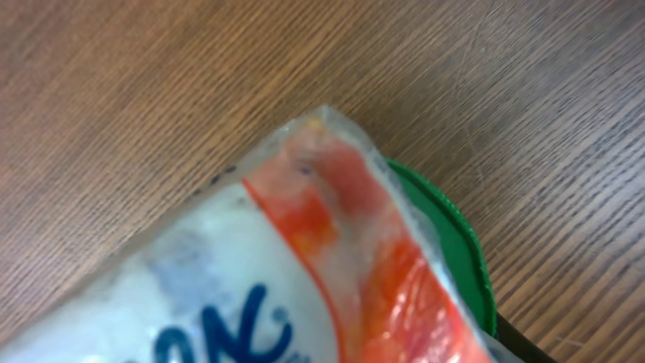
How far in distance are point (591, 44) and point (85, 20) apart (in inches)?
9.70

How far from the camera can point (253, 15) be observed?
0.16m

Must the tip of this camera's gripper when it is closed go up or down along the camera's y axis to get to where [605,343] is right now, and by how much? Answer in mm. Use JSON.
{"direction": "down", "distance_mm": 48}

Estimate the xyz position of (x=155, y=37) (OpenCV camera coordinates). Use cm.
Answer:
(-8.2, -7.1, 15.8)

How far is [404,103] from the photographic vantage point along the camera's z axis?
0.16m

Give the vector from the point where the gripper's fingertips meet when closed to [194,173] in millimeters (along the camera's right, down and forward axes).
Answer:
(-63, -38, 67)

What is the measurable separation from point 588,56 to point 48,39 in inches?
10.37

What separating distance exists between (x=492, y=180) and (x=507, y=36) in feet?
0.23

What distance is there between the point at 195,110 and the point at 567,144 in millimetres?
184

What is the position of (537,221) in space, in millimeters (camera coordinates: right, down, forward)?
(107, 20, 162)

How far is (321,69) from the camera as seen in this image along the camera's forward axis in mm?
158

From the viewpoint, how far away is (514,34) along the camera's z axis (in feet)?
0.51

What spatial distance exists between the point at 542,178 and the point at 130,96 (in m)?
0.21

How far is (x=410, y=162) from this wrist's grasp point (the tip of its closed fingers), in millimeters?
89

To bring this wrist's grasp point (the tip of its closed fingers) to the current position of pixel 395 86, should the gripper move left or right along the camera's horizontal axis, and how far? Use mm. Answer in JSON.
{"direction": "right", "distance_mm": 36}

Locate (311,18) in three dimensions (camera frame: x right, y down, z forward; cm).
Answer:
(-0.5, -7.9, 15.7)

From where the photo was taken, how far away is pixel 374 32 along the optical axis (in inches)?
6.17

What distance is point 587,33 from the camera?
156 millimetres

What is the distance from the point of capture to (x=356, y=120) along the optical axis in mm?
159

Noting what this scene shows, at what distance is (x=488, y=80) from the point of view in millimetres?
158

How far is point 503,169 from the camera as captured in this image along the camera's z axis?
160mm

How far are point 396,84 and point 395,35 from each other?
23 mm
